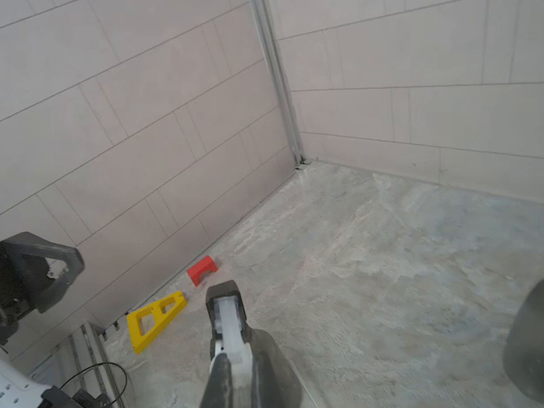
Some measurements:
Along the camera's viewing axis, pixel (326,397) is 43 cm out.
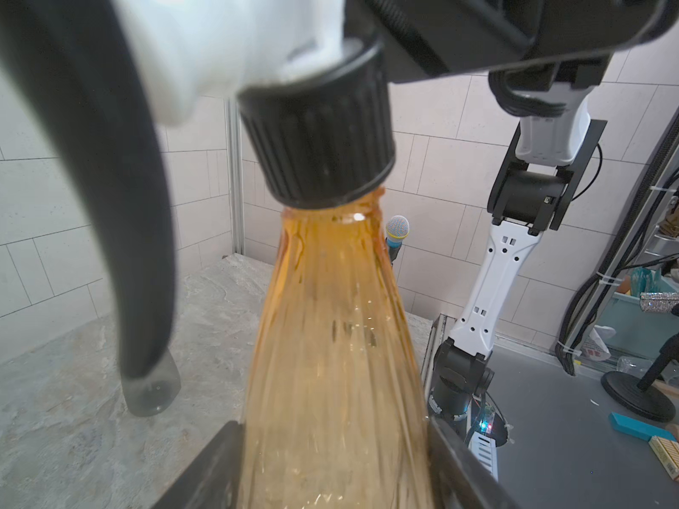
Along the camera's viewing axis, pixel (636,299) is 70 cm out.
